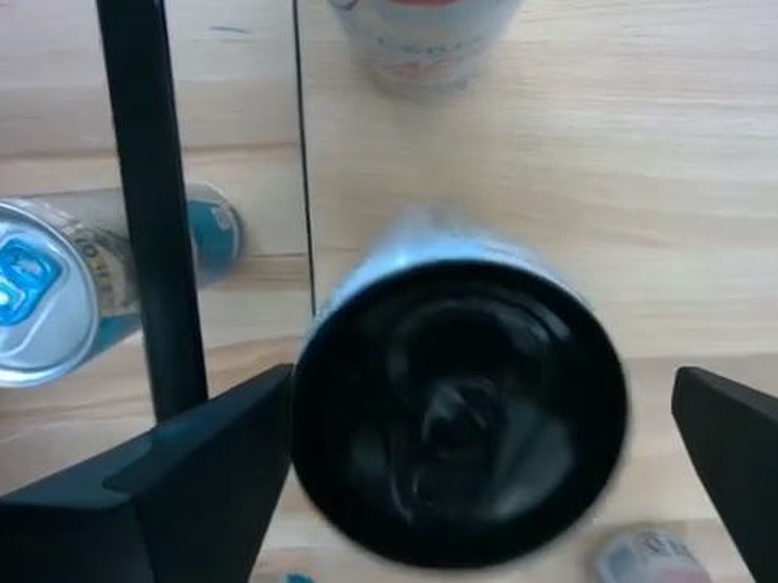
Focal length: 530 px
The correct sideways move for the gripper to avoid the blue can near 17,292 is to the right.
from the camera's view, the dark-topped can near 462,418 is, relative to the blue can near 17,292, on the right.
The way the blue can near 17,292 must go, vertically in the frame, to land at the dark-topped can near 462,418 is down.
toward the dark-topped can near 462,418, the camera-relative depth direction for the blue can near 17,292: closer
